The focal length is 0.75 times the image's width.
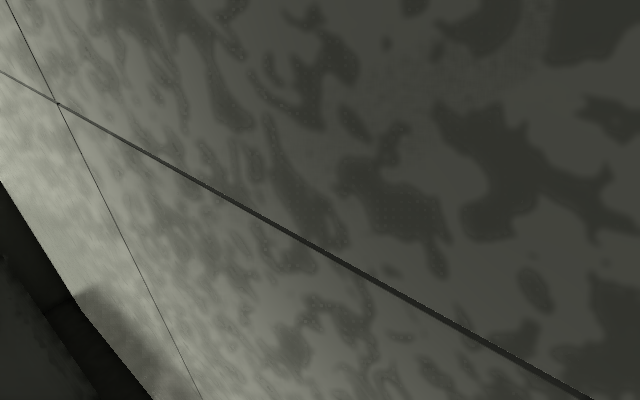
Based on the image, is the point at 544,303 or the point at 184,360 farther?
the point at 184,360

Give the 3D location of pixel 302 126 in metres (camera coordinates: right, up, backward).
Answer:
(-0.007, 0.029, -0.194)

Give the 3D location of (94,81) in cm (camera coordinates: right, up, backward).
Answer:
(-16.5, 8.7, -35.6)

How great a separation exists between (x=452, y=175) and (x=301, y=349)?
21.1 cm

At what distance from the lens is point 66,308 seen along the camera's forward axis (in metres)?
1.91

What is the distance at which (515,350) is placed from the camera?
6.65 inches

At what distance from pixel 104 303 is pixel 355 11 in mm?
1126

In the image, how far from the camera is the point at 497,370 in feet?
0.60

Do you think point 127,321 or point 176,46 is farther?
point 127,321

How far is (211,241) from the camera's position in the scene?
13.63 inches

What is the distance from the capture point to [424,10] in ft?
0.42

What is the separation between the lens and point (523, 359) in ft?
0.55

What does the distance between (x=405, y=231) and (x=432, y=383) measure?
0.09m

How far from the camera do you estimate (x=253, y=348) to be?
0.41 metres

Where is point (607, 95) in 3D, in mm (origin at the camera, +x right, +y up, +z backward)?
(62, 23, -105)

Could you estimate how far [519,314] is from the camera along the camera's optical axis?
159 mm

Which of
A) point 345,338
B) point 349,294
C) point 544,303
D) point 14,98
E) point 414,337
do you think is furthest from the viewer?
point 14,98

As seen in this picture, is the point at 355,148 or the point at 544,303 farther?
the point at 355,148

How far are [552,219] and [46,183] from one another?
855 millimetres

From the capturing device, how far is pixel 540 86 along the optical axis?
0.12 metres

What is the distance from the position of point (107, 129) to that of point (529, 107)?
0.36 metres

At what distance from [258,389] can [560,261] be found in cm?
38.8

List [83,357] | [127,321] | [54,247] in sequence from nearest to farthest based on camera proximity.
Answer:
[127,321] → [54,247] → [83,357]
